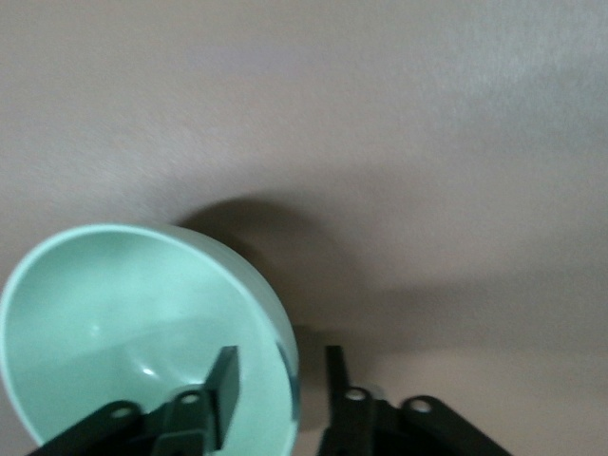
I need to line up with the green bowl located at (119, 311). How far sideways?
left: 8.5 centimeters

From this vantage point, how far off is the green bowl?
18.7 centimeters

